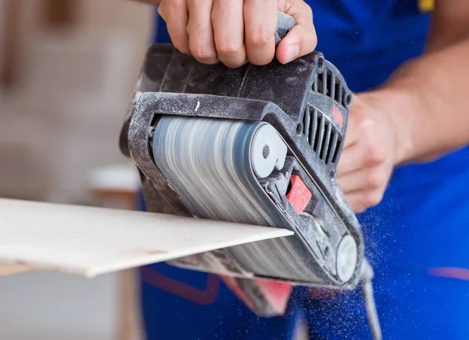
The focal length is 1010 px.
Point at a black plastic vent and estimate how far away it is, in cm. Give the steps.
Position in the image: (321, 135)
Opposite edges: (306, 106), (335, 162)
Apparent size = √((335 - 306)² + (162 - 106)²) = 63 px
Real size ≈ 4.3 cm
Distance = focal length × real size / apparent size = 1010 × 4.3 / 63 = 68.9 cm
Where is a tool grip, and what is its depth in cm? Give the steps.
Position in the image: (283, 26)
Opposite edges: (276, 45), (288, 15)
Apparent size = √((288 - 276)² + (45 - 15)²) = 32 px
Real size ≈ 2.2 cm
Distance = focal length × real size / apparent size = 1010 × 2.2 / 32 = 69.4 cm
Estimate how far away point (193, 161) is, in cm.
66.3
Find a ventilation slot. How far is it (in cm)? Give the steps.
Position in the image: (318, 133)
Opposite edges: (316, 152), (320, 114)
Apparent size = √((320 - 316)² + (152 - 114)²) = 38 px
Real size ≈ 2.7 cm
Distance = focal length × real size / apparent size = 1010 × 2.7 / 38 = 71.8 cm
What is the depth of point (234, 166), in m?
0.64
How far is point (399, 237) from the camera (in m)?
0.76
